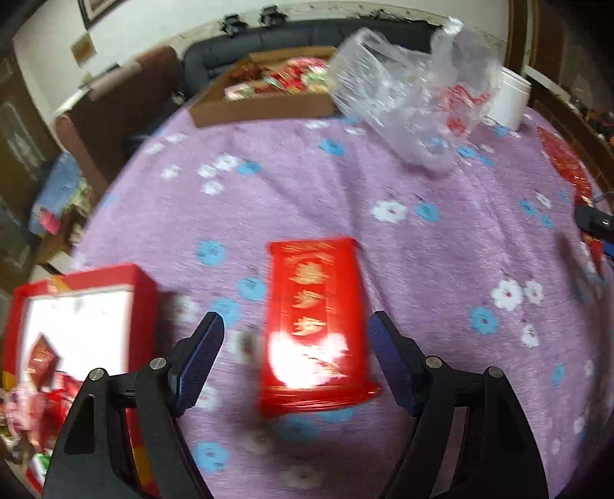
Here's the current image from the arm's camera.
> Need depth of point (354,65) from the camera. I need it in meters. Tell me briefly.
About 0.171 metres from the camera.
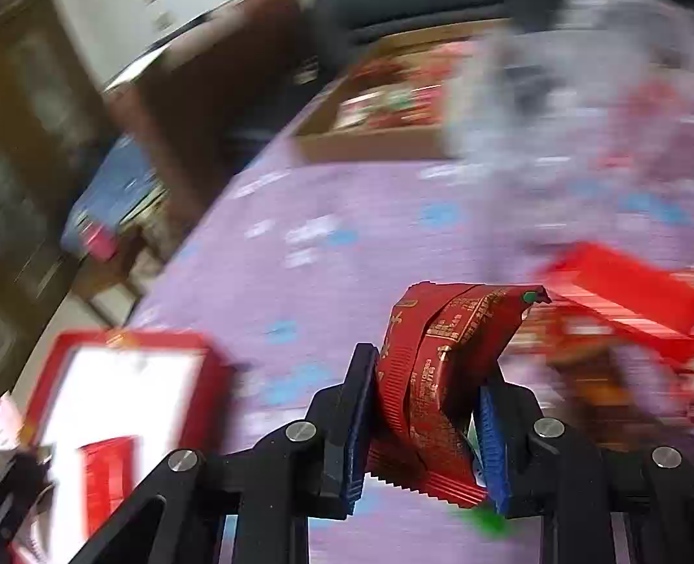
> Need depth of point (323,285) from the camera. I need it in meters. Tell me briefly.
About 0.304 metres from the camera.
